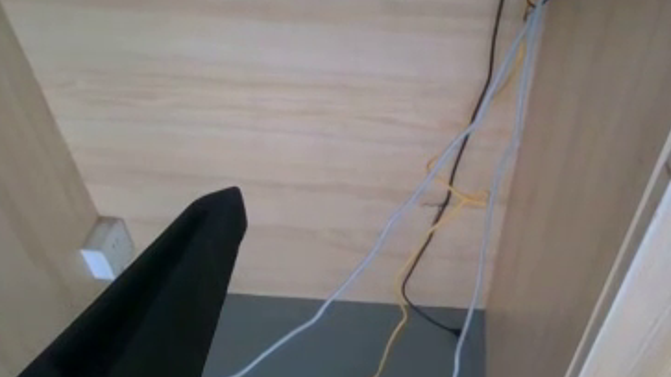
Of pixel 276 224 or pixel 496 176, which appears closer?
pixel 496 176

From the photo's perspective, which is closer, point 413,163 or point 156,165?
point 413,163

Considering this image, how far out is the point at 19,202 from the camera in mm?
1017

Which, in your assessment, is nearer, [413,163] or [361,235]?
[413,163]

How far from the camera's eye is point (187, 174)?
44.06 inches

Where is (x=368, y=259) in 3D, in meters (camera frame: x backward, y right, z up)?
(-1.178, 0.066, -0.136)

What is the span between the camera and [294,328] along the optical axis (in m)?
1.24

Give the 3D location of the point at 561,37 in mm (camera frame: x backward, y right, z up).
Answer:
(-707, 261, 174)

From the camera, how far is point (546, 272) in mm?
671

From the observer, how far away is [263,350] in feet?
3.98

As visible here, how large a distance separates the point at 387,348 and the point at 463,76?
55.5 centimetres

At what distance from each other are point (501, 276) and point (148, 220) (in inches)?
25.61

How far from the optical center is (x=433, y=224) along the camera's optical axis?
1.09 metres

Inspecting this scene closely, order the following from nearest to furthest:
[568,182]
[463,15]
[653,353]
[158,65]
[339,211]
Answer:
[653,353], [568,182], [463,15], [158,65], [339,211]

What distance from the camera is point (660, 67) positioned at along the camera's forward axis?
1.237 feet

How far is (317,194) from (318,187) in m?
0.02

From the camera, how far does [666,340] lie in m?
0.45

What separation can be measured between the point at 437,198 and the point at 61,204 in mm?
614

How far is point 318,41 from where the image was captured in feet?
2.97

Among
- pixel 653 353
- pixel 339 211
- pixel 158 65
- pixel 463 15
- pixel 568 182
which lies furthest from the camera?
pixel 339 211

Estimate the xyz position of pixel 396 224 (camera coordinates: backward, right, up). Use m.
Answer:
(-1.106, 0.111, -0.066)

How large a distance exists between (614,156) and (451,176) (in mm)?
550

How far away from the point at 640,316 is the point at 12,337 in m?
0.92
